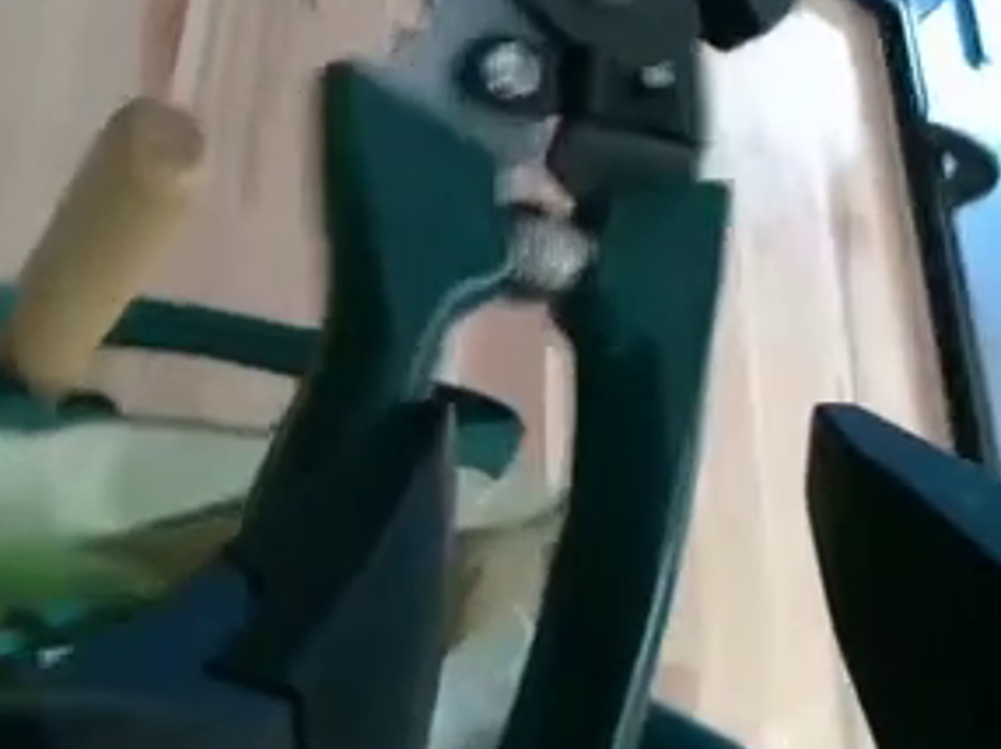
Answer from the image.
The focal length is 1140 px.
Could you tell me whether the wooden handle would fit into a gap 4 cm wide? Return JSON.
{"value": true}
